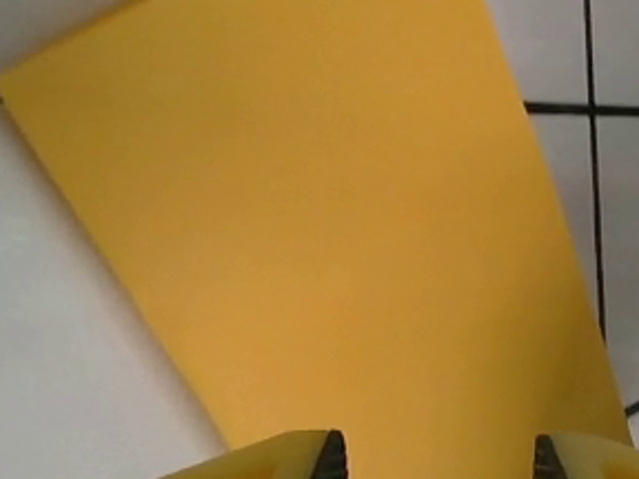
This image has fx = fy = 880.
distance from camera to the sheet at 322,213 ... 179 millimeters
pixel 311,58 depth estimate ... 167 millimeters
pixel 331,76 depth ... 170 millimeters
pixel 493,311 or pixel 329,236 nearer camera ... pixel 329,236
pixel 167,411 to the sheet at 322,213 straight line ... 47 millimeters
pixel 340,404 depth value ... 191 millimeters
